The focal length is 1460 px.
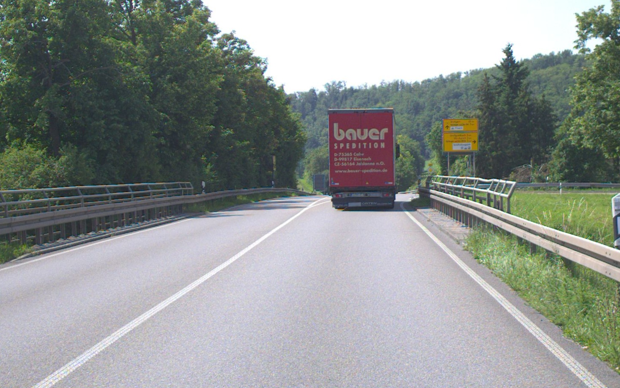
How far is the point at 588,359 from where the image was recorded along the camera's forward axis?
11.9 metres

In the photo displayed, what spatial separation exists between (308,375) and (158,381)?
113cm

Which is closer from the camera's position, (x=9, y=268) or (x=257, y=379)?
(x=257, y=379)

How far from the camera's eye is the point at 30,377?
35.6 ft

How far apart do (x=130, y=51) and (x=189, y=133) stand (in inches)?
333

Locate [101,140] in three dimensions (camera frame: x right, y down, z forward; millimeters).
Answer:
(-8433, -2138, 59324)

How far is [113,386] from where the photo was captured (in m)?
10.4

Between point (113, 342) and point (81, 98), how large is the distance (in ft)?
148

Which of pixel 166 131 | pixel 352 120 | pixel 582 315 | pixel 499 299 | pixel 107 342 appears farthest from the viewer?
pixel 166 131

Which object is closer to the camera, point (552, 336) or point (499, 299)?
point (552, 336)

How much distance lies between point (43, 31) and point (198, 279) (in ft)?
120

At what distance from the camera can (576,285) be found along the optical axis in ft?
55.2

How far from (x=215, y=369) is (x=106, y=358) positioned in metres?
1.20

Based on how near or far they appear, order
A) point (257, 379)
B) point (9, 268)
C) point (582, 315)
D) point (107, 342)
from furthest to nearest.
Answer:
point (9, 268), point (582, 315), point (107, 342), point (257, 379)

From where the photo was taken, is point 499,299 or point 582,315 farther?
point 499,299

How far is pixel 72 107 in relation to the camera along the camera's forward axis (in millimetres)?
56018

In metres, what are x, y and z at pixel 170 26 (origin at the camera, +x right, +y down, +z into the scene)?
(-6.62, -7.86, 69.43)

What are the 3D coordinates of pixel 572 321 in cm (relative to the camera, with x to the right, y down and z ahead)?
(257, 124, 1432)

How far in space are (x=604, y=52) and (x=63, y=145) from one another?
104 ft

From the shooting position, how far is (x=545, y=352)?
40.4ft

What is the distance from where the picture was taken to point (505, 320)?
15.1 m

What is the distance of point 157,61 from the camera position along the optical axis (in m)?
62.2

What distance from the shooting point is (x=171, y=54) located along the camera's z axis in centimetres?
6756
